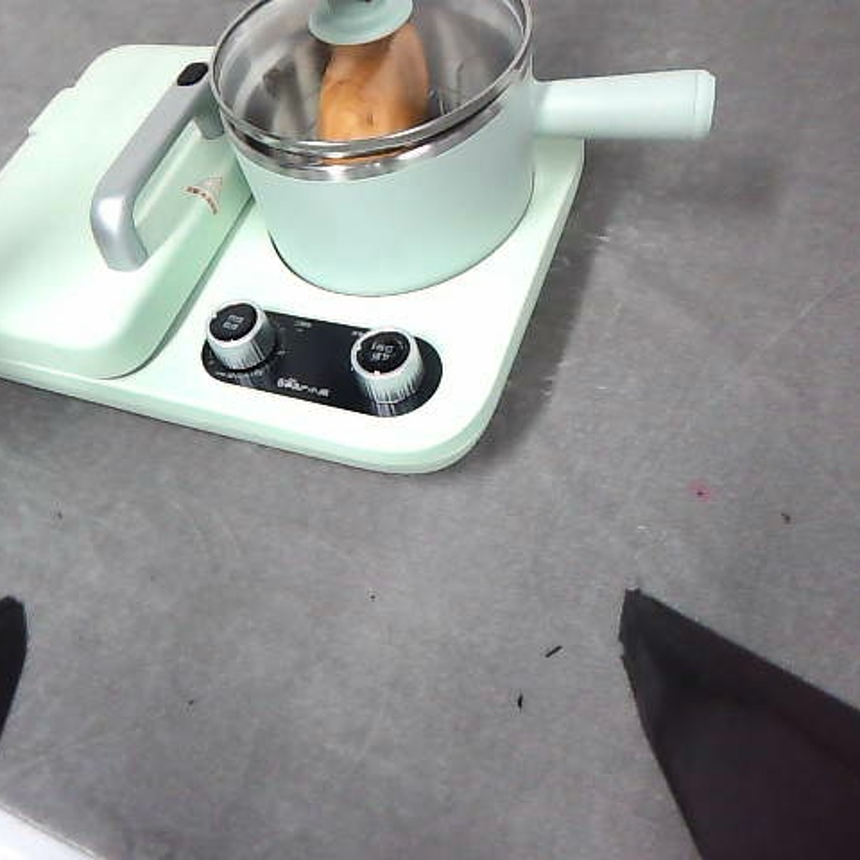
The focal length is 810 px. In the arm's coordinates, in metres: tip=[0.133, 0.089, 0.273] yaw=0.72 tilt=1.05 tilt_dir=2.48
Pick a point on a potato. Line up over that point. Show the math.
Potato: pixel (366, 86)
Where the gripper would land: below the picture
Gap right in the picture ≈ -0.013 m
Gap up in the picture ≈ 0.319 m
Picture right, in the arm's axes = (cos(yaw), sin(yaw)) = (cos(0.72), sin(0.72)) = (0.752, 0.659)
Picture up, in the arm's axes = (-sin(yaw), cos(yaw)) = (-0.659, 0.752)
Move = gap right × picture right + gap up × picture up = -0.013 × (0.752, 0.659) + 0.319 × (-0.659, 0.752) = (-0.220, 0.231) m
Target = tip + move = (0.133, 0.089) + (-0.220, 0.231) = (-0.087, 0.320) m
Distance to move = √((-0.220)² + 0.231²) = 0.319 m
Lined up already (within 0.02 m)? 0.319 ≥ 0.02, so no
